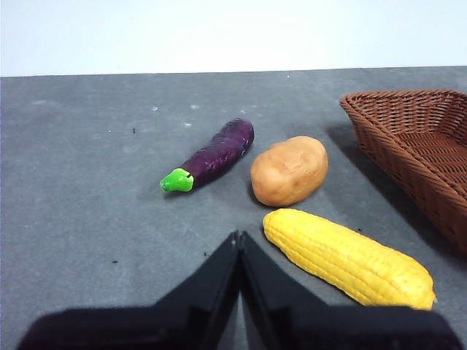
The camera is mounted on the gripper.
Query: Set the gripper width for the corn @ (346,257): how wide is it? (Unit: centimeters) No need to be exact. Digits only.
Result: 4
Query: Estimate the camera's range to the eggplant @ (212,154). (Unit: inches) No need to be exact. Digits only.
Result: 14
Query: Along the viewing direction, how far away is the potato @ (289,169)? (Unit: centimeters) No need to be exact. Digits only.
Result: 31
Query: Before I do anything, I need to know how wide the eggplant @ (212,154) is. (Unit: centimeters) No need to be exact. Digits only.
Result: 4
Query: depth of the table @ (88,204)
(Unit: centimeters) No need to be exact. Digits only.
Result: 33
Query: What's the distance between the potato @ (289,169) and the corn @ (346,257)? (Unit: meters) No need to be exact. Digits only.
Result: 0.10
